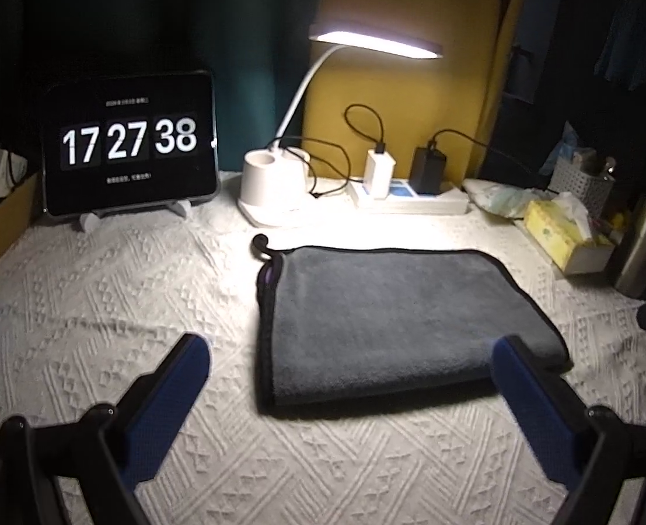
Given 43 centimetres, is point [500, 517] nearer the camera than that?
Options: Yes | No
Yes
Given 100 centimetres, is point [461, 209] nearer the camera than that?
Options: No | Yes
Yes
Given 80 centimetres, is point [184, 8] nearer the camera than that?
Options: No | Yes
Yes
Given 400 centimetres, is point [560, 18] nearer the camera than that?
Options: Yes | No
Yes
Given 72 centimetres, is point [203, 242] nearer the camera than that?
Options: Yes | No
Yes
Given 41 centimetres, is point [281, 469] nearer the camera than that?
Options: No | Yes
Yes
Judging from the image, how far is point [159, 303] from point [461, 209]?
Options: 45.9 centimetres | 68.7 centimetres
45.9 centimetres
